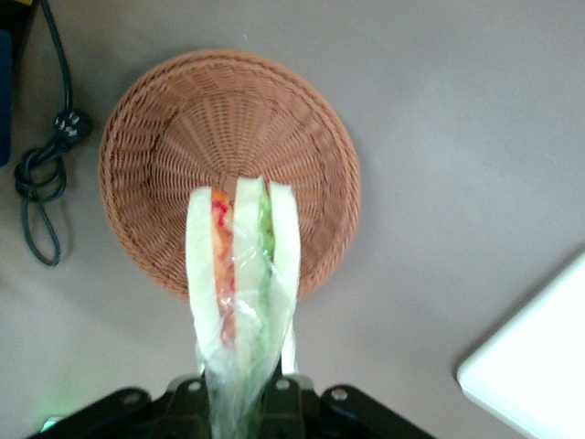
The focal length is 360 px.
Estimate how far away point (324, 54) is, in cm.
38.5
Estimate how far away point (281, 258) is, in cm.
17.5
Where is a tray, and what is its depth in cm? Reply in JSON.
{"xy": [538, 371], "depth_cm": 47.7}
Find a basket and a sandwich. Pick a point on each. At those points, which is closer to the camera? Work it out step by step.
Basket: pixel (174, 128), depth ≈ 41.4 cm
Sandwich: pixel (242, 266), depth ≈ 16.8 cm
Depths: 16.8 < 41.4
Closer to the camera: sandwich
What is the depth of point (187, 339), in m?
0.518
